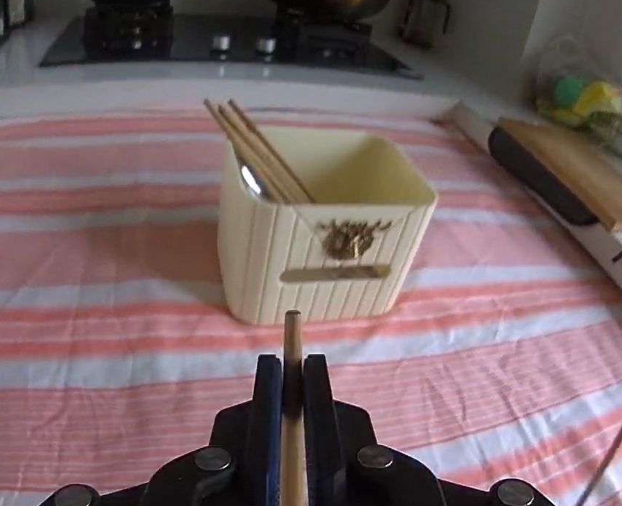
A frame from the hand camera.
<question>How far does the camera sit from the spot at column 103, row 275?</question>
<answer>About 15.1 inches.</answer>
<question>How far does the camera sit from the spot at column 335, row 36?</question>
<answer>About 36.1 inches.</answer>
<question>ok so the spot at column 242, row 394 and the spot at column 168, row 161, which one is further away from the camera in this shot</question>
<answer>The spot at column 168, row 161.</answer>
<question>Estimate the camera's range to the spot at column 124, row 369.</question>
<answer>About 12.5 inches.</answer>
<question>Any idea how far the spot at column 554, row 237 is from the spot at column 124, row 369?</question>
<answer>About 23.4 inches.</answer>
